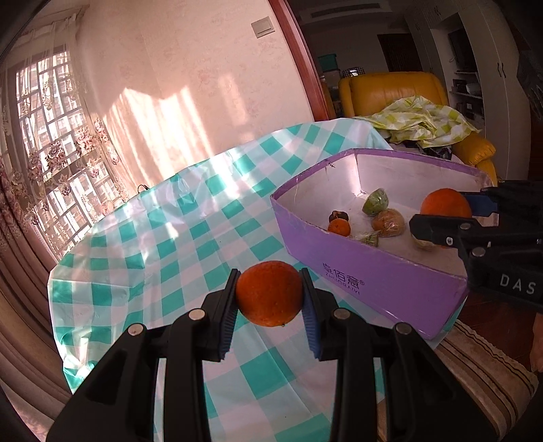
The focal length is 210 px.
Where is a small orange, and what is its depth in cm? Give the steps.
Location: (338, 226)
Opposite edges: (329, 223), (350, 230)
Apparent size = sqrt((350 - 329)^2 + (230 - 223)^2) = 22 px
Physical size: about 3.9 cm
Distance = focal length * physical size / apparent size = 210 * 3.9 / 22 = 37.2 cm
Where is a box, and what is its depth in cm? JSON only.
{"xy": [410, 284], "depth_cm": 15.4}
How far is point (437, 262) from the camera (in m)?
0.24
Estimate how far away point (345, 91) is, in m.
1.23
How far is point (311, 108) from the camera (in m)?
0.77
